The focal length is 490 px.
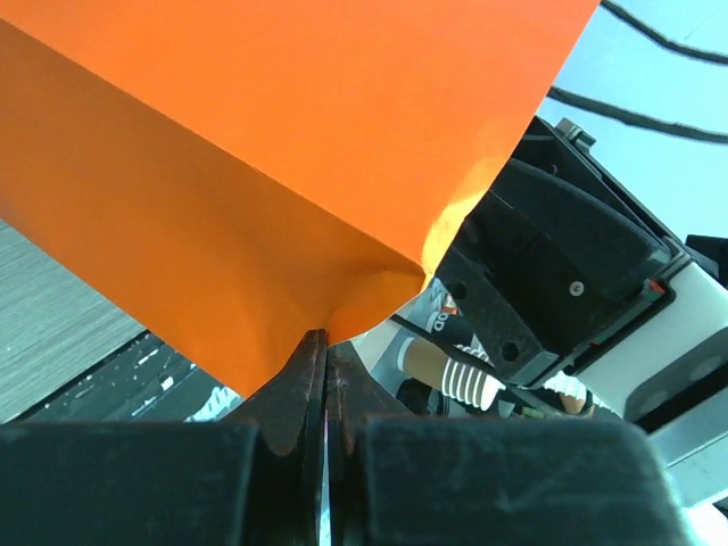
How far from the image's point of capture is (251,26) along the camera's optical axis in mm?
120

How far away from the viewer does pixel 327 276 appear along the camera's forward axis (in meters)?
0.129

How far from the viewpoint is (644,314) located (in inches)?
7.00

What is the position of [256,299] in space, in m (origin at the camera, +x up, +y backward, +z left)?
(-0.008, -0.146, 0.032)

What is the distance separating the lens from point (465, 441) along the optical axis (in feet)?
0.109

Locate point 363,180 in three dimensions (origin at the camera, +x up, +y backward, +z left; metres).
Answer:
(0.022, -0.117, 0.000)

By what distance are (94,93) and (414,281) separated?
0.095 m

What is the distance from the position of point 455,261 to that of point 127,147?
0.431 feet

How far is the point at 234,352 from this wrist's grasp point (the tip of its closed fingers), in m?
0.035

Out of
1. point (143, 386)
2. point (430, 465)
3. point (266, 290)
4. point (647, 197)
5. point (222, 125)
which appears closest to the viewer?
point (430, 465)

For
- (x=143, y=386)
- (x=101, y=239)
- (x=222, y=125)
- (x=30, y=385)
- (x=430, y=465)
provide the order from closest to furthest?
(x=430, y=465), (x=222, y=125), (x=101, y=239), (x=30, y=385), (x=143, y=386)

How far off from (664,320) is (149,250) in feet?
0.576

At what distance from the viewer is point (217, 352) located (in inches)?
6.57

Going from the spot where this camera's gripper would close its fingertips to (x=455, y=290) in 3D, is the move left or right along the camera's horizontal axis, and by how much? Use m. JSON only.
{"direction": "right", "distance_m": 0.051}

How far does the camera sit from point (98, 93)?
122 mm

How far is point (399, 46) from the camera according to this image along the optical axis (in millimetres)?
122

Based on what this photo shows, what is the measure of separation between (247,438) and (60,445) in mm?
12

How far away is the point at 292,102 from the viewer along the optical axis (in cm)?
11.9

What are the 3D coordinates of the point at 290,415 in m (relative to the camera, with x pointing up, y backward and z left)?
(-0.023, -0.078, 0.012)

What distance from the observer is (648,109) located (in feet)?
2.224

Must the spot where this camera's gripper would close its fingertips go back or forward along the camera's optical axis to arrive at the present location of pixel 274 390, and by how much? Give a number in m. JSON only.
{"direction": "back", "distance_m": 0.057}

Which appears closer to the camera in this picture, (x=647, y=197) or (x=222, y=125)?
(x=222, y=125)

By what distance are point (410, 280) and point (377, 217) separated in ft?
0.055

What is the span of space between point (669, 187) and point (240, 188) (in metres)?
0.754

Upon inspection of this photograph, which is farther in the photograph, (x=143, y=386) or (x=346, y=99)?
(x=143, y=386)

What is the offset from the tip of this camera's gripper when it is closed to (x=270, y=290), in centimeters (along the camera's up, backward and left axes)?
(1.4, 0.8, 1.5)
